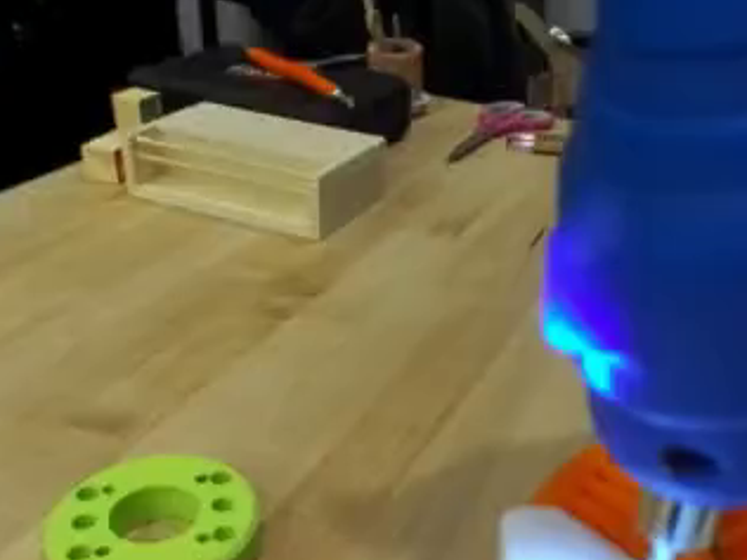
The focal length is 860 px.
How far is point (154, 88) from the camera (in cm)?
79.1
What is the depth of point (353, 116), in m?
0.77
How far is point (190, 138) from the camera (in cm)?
70.0
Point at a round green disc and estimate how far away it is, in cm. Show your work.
Pixel: (150, 530)
Opposite edges: (43, 537), (256, 537)
Size in the image = 256 − 43 = 213 px
True size ≈ 8.7 cm
Depth = focal length × true size ÷ size in the image = 860 × 8.7 ÷ 213 = 35.1 cm
